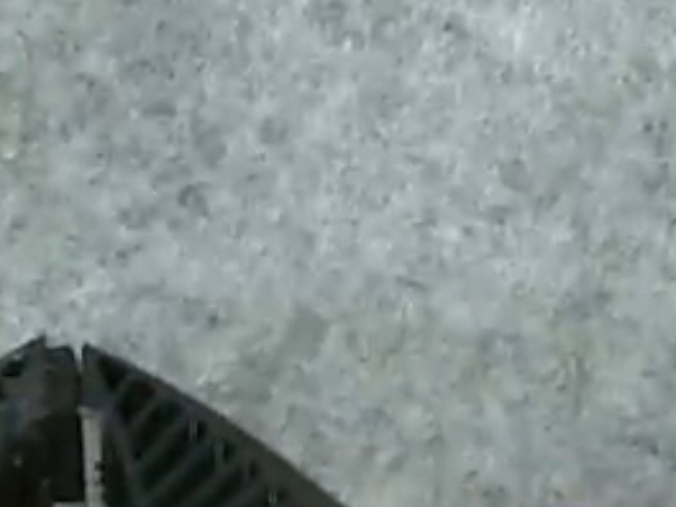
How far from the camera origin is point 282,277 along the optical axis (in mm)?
140

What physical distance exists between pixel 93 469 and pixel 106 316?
0.76 inches

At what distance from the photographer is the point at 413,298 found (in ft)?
0.475

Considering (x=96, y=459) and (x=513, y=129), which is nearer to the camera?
(x=96, y=459)

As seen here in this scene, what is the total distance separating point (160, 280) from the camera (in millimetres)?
136

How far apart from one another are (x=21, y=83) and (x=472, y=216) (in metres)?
0.057

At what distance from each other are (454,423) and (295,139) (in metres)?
0.040

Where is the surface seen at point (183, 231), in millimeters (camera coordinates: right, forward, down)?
(-18, 137, -3)

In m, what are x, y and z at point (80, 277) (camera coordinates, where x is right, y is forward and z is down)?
(-0.030, 0.134, 0.003)

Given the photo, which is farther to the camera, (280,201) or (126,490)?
(280,201)

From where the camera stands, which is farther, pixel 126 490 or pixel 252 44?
pixel 252 44

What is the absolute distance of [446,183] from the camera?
0.480ft

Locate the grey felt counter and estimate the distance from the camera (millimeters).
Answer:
(382, 6), 144 millimeters

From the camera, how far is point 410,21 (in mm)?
145

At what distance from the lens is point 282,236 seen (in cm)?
14.0

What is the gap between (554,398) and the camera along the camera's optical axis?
15.0 cm

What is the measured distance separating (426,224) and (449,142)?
11 mm

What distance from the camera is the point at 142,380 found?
121 mm
